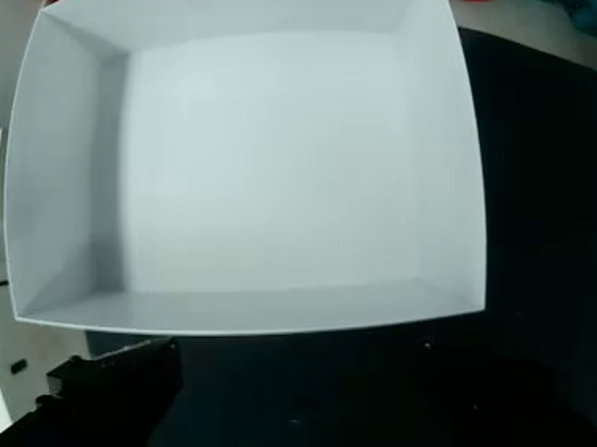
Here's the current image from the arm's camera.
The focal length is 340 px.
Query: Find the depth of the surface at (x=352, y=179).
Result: 13.6 inches
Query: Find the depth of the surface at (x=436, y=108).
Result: 10.4 inches
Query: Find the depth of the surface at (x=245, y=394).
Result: 13.5 inches
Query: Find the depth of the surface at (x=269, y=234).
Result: 13.5 inches
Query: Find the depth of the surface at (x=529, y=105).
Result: 13.7 inches
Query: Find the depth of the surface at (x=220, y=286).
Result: 13.5 inches
